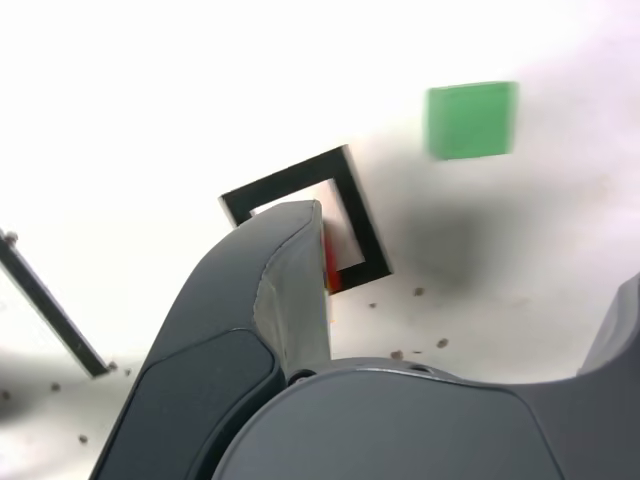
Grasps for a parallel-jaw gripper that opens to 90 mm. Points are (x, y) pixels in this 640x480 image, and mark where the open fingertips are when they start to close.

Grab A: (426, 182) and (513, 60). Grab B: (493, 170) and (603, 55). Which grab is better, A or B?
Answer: A

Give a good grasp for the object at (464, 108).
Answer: [[418, 125], [514, 117]]

